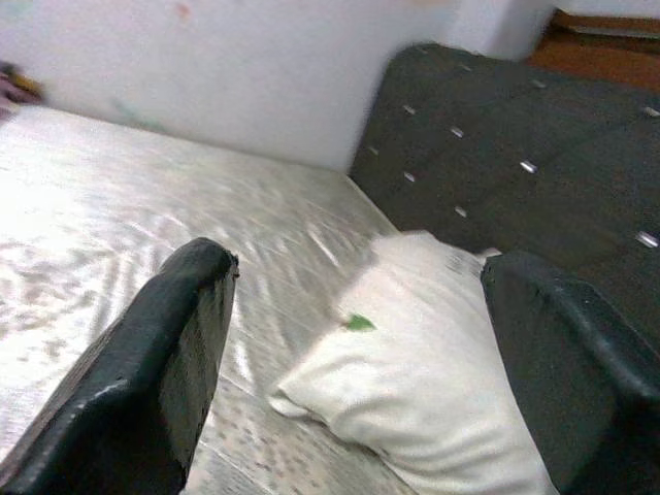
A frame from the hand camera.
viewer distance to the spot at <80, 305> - 25 in
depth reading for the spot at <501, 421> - 21 in
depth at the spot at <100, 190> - 38 in
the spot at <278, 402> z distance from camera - 23 in
